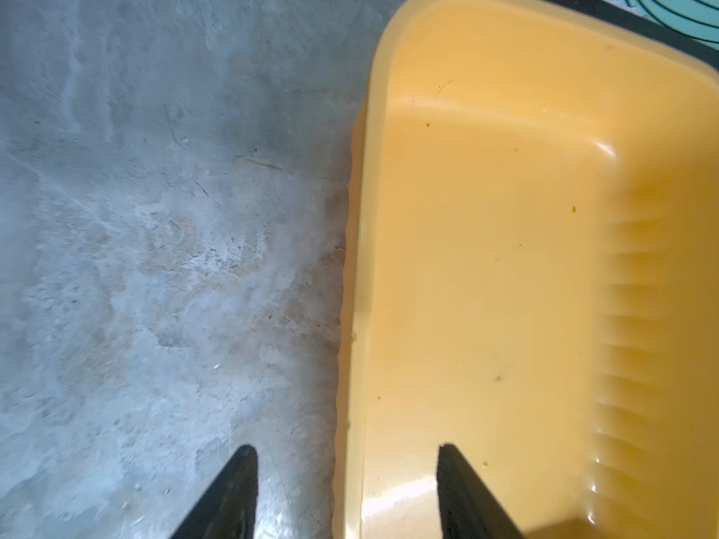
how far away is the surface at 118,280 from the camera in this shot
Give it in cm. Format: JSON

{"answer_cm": 16.8}

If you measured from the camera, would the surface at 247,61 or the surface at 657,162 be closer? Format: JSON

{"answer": "surface at 247,61"}

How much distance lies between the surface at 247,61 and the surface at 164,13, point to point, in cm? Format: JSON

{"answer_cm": 4.4}

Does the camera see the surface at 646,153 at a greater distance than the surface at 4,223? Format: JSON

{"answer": true}

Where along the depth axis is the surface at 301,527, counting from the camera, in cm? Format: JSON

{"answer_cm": 20.9}

